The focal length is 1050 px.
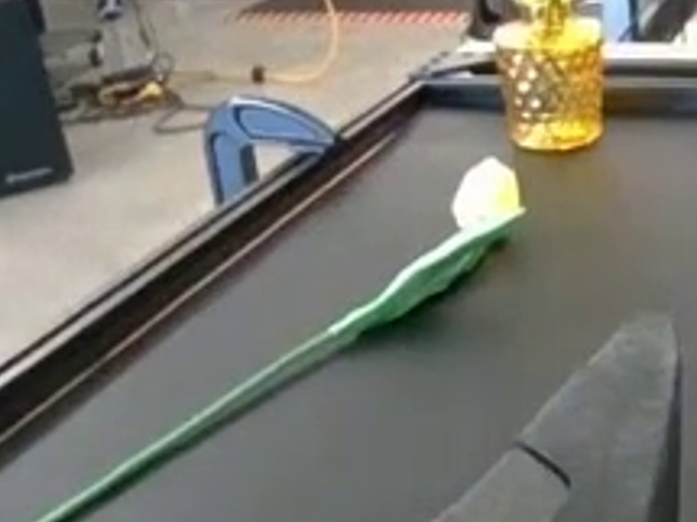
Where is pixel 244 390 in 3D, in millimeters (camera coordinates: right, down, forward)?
(-40, 53, 467)

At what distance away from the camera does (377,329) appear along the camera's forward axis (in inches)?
19.60

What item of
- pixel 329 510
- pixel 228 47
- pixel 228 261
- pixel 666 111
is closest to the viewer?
pixel 329 510

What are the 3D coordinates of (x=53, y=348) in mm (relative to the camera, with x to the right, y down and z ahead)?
(-123, 37, 505)

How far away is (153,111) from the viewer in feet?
13.388

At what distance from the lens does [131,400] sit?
18.94 inches

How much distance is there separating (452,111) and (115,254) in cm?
224.9

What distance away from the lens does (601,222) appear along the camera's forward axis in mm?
559

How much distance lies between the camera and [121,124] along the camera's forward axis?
12.978 ft

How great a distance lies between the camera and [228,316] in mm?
534

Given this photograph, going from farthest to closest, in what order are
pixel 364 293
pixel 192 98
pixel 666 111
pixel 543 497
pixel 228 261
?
pixel 192 98 → pixel 666 111 → pixel 228 261 → pixel 364 293 → pixel 543 497

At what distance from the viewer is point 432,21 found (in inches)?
188.84

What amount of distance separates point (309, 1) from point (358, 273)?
5.067 meters

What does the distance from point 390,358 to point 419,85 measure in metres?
0.363

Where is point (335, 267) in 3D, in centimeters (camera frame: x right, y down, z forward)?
(-0.4, 0.3, 56.4)

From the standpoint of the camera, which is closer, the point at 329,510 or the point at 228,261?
the point at 329,510

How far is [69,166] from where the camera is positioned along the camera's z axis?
3.507 metres

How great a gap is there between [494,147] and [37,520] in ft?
1.251

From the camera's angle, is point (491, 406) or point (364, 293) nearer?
point (491, 406)

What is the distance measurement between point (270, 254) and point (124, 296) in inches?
3.43

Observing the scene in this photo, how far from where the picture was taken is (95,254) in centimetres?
294.9

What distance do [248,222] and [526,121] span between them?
0.191 m
